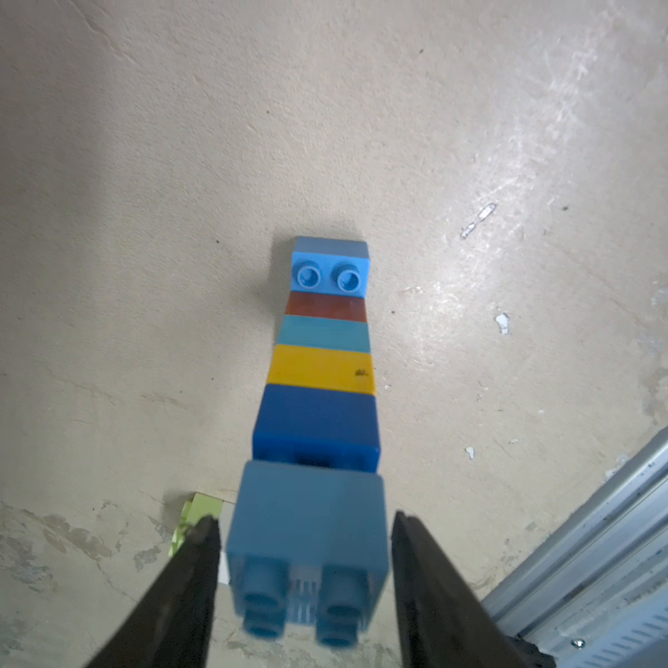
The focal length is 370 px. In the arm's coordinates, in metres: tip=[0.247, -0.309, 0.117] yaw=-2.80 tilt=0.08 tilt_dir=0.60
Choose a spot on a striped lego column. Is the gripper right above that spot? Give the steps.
Striped lego column: pixel (319, 371)
Going straight down, the gripper lands at: (312, 535)
Offset right in the picture ≈ 0.000 m
Offset up in the picture ≈ 0.026 m
Picture right, in the arm's axes = (cos(yaw), sin(yaw)) = (cos(-2.80), sin(-2.80)) = (-0.942, -0.335)
Picture up, in the arm's axes = (-sin(yaw), cos(yaw)) = (0.335, -0.942)
Move = offset right × picture right + offset up × picture up = 0.000 × (-0.942, -0.335) + 0.026 × (0.335, -0.942) = (0.009, -0.024) m
Goal = tip + move = (0.247, -0.309) + (0.009, -0.024) = (0.256, -0.333) m
Length of the move = √(0.009² + (-0.024)²) = 0.026 m
Lined up (within 0.02 m)? 0.026 ≥ 0.02, so no
